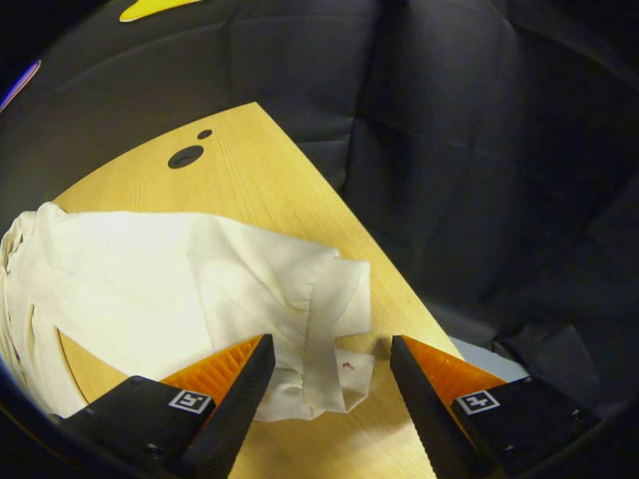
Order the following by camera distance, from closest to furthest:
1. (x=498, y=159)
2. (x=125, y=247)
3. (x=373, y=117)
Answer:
1. (x=125, y=247)
2. (x=498, y=159)
3. (x=373, y=117)

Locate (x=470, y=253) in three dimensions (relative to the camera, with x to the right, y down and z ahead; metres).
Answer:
(0.401, 0.042, 0.572)

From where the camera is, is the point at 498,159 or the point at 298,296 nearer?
the point at 298,296

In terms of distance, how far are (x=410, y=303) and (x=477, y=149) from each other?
0.42 metres

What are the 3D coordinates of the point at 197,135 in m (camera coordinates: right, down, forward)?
(-0.200, -0.191, 0.335)

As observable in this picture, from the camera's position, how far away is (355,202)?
2.270ft

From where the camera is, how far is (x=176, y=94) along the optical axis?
304 millimetres

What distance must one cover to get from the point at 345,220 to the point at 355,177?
0.47 m

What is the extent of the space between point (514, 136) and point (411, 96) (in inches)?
8.63

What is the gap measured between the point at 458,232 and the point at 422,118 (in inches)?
12.89

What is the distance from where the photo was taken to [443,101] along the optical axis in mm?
349

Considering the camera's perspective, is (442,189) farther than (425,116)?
Yes

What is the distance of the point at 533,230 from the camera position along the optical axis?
408mm

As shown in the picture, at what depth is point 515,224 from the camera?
43.6 cm

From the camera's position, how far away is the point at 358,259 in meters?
0.17

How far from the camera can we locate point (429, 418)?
62 mm

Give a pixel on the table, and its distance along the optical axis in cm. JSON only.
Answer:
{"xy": [234, 165], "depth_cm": 26.6}

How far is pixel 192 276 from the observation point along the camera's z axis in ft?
0.55
